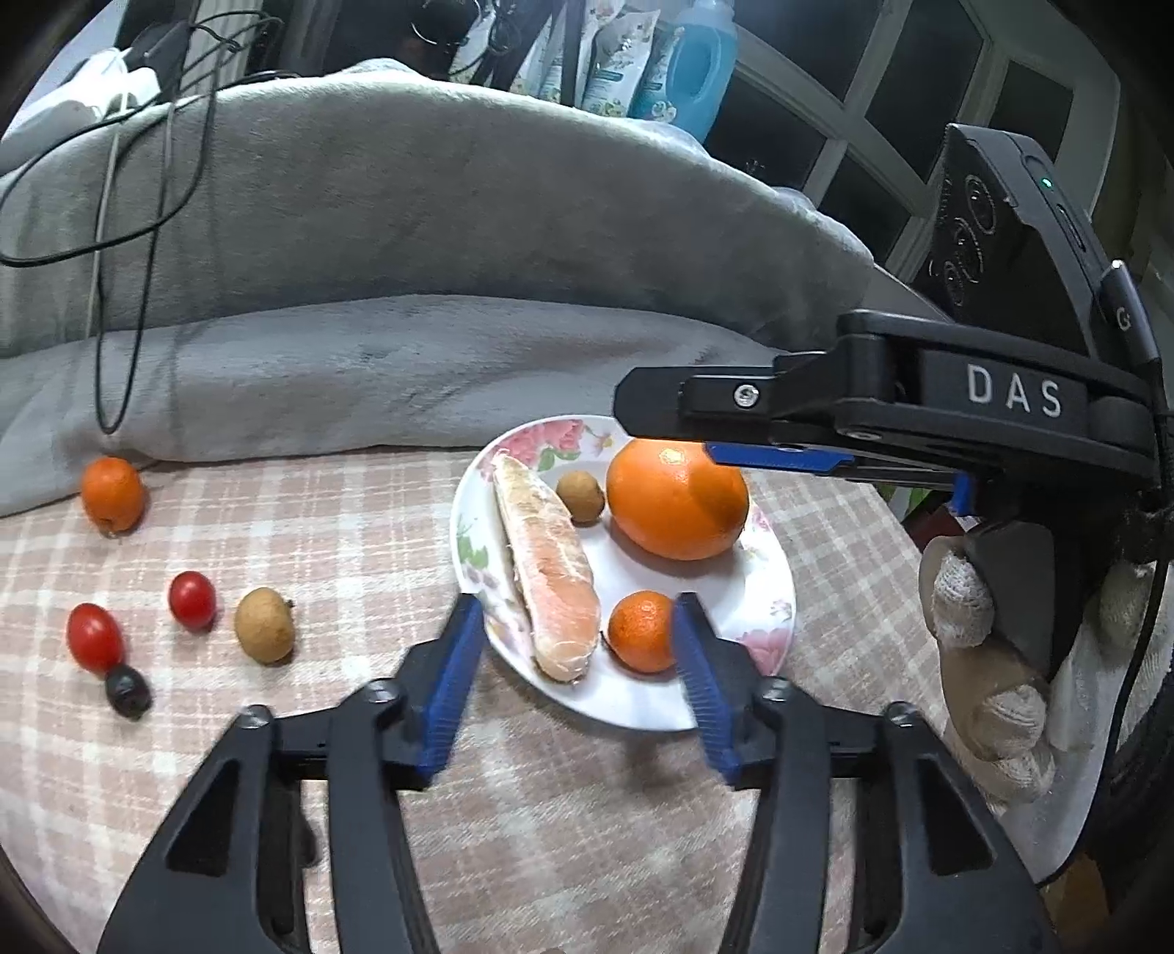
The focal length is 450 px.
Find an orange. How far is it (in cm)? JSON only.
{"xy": [679, 505], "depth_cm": 20.7}
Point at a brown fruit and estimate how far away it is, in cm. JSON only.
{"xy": [263, 621], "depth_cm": 13.8}
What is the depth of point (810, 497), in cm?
34.5
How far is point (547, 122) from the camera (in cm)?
18.3
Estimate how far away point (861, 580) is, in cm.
29.4
